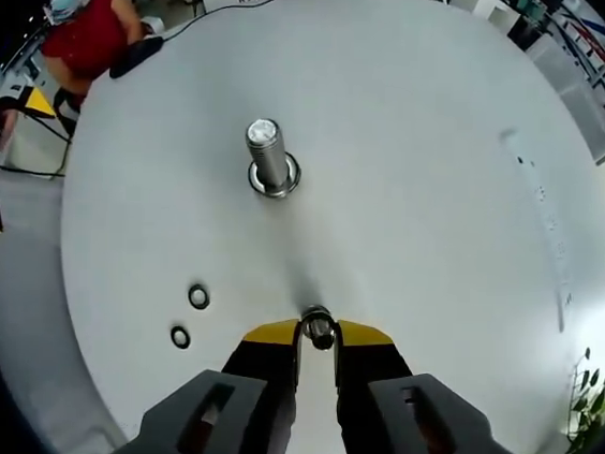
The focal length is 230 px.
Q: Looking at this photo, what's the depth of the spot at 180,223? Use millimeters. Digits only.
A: 168
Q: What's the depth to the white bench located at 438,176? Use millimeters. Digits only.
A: 173
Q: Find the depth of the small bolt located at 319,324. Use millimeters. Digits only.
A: 121
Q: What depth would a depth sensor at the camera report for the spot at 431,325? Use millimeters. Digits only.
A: 145
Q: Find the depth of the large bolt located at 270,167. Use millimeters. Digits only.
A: 131
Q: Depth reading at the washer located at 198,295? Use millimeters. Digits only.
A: 155
